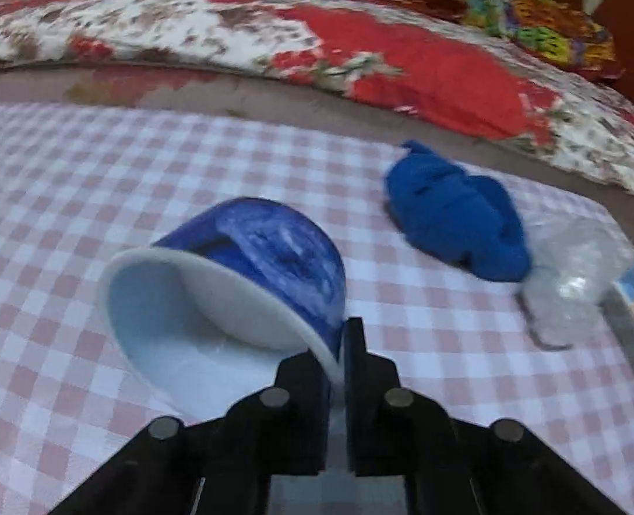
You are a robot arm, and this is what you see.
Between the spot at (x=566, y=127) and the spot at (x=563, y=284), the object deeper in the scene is the spot at (x=566, y=127).
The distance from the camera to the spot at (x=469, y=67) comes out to 32.7 centimetres.
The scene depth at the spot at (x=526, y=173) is 34.6 centimetres.
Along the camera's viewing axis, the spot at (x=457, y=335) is 17.9 centimetres out.
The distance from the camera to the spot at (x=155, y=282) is 13.0 centimetres.
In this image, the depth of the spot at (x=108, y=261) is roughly 17.3 centimetres.
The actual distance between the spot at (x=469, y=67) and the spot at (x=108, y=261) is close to 38.5 centimetres.
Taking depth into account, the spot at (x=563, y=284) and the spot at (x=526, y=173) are 23.2 centimetres apart.
